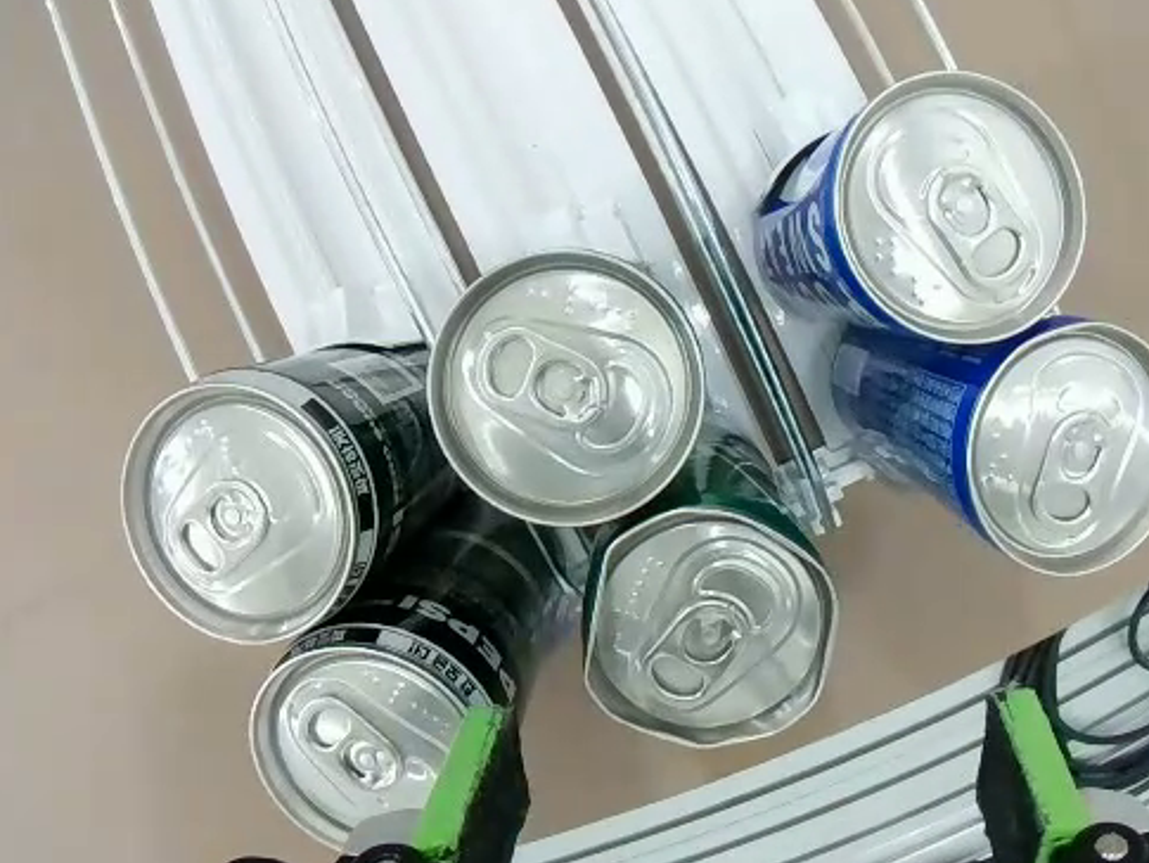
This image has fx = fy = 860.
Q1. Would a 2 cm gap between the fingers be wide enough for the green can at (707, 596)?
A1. no

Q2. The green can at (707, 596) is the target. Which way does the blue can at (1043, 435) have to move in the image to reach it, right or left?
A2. left

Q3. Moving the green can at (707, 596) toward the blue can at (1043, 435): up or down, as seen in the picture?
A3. up

